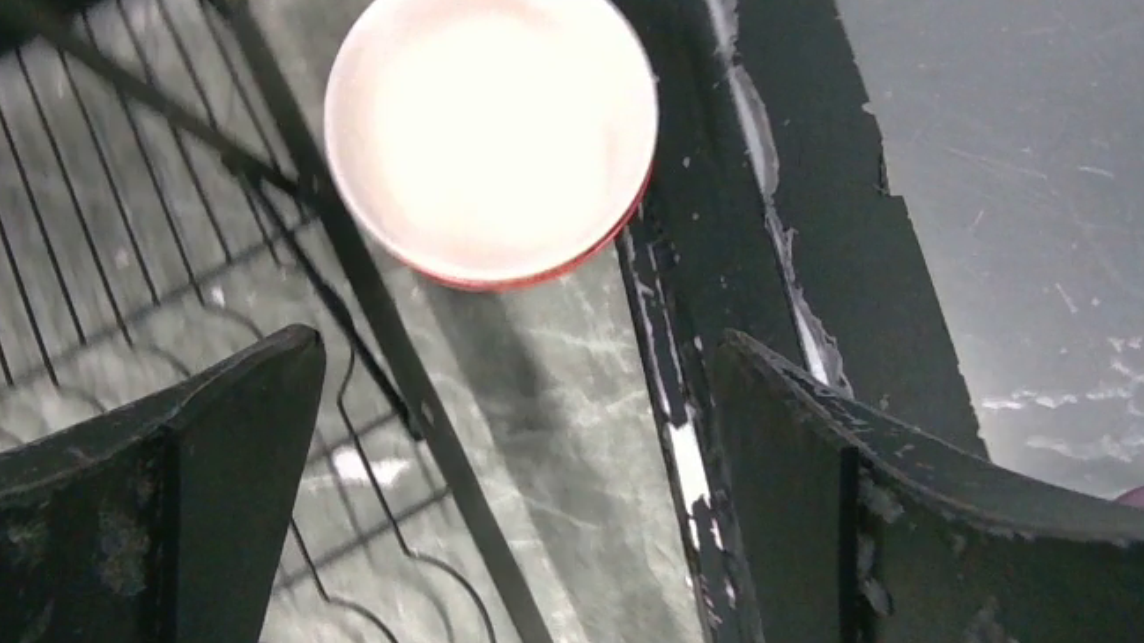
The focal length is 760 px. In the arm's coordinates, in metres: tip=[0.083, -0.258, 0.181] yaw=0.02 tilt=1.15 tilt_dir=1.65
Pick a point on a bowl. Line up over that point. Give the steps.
Bowl: pixel (494, 85)
Going straight down, the gripper lands at: (583, 397)
Offset right in the picture ≈ -0.029 m
Offset up in the picture ≈ 0.115 m
Picture right, in the arm's axes = (cos(yaw), sin(yaw)) = (cos(0.02), sin(0.02)) = (1.000, 0.020)
Picture up, in the arm's axes = (-sin(yaw), cos(yaw)) = (-0.020, 1.000)
Move = offset right · picture right + offset up · picture up = -0.029 · (1.000, 0.020) + 0.115 · (-0.020, 1.000) = (-0.031, 0.114) m
Target = tip + move = (0.083, -0.258) + (-0.031, 0.114) = (0.052, -0.144) m
Distance to move = √((-0.031)² + 0.114²) = 0.118 m
Lined up before moving (within 0.02 m)? 0.118 ≥ 0.02, so no
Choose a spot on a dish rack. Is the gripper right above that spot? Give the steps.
Dish rack: pixel (32, 293)
Going straight down, the gripper lands at: (583, 397)
Offset right in the picture ≈ -0.256 m
Offset up in the picture ≈ 0.047 m
Picture right, in the arm's axes = (cos(yaw), sin(yaw)) = (cos(0.02), sin(0.02)) = (1.000, 0.020)
Picture up, in the arm's axes = (-sin(yaw), cos(yaw)) = (-0.020, 1.000)
Move = offset right · picture right + offset up · picture up = -0.256 · (1.000, 0.020) + 0.047 · (-0.020, 1.000) = (-0.257, 0.042) m
Target = tip + move = (0.083, -0.258) + (-0.257, 0.042) = (-0.174, -0.216) m
Distance to move = √((-0.257)² + 0.042²) = 0.260 m
Lined up (within 0.02 m)? 0.260 ≥ 0.02, so no
